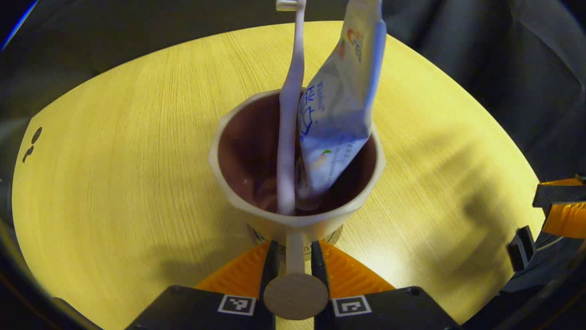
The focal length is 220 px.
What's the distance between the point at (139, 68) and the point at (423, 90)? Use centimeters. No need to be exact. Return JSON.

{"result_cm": 57}

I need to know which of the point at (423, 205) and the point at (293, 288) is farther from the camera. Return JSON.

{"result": "point at (423, 205)"}

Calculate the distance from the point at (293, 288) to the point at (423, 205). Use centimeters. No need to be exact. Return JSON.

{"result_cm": 18}

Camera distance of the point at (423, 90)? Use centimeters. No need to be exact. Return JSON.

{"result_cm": 30}

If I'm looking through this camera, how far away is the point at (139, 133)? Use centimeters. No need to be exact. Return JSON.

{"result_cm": 24}

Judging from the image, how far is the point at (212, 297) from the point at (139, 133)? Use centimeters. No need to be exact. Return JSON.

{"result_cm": 27}

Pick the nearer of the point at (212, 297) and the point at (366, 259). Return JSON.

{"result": "point at (212, 297)"}

